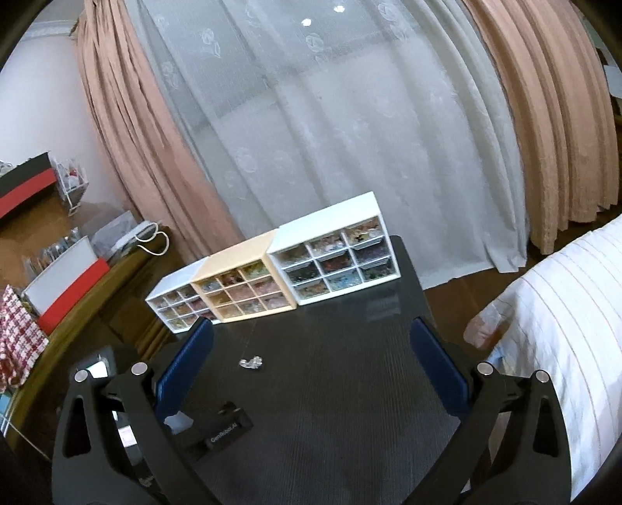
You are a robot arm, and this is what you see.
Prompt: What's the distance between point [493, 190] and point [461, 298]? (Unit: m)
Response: Straight line: 0.460 m.

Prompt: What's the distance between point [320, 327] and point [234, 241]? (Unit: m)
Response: Straight line: 0.665 m.

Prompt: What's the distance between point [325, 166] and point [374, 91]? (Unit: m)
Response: Straight line: 0.325 m.

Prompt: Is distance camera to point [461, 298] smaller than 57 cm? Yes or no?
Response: no

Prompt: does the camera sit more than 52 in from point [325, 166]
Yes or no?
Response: no

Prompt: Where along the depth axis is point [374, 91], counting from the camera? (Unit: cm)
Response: 65.2 cm, roughly.

